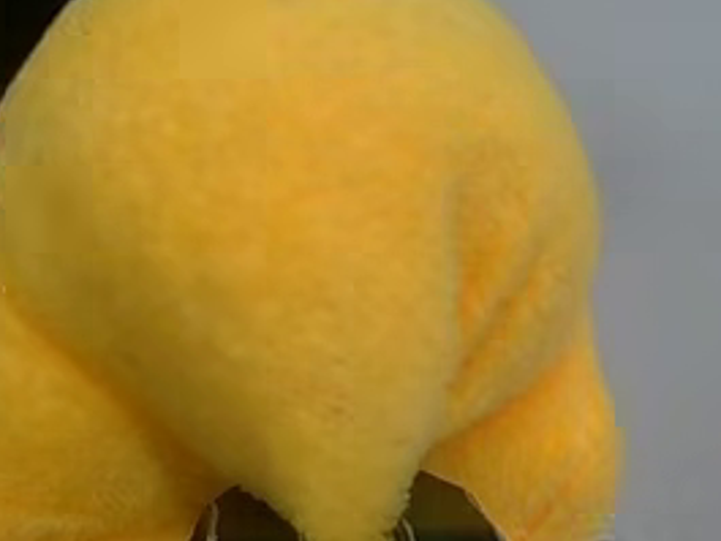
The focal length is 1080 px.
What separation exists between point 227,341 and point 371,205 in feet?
0.05

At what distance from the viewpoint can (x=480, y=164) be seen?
0.10m

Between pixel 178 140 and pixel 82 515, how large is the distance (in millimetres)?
37

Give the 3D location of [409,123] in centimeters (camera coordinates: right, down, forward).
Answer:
(0.4, -1.2, 9.2)

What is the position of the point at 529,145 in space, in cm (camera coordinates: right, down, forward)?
(1.5, -1.1, 10.2)

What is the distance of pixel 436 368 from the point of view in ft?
0.29

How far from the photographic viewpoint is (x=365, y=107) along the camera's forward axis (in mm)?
90

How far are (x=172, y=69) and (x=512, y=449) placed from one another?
50 mm

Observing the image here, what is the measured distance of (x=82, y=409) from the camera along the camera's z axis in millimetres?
95

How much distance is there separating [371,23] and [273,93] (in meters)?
0.01

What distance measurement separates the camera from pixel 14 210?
0.10m

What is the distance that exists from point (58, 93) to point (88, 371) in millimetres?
25

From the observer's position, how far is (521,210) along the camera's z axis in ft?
0.33

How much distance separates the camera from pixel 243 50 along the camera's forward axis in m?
0.09

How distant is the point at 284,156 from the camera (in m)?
0.09

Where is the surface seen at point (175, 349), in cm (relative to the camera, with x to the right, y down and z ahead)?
(-1.5, 0.6, 8.6)

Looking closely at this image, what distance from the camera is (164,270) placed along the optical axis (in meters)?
0.09

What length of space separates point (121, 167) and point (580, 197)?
4.7 centimetres
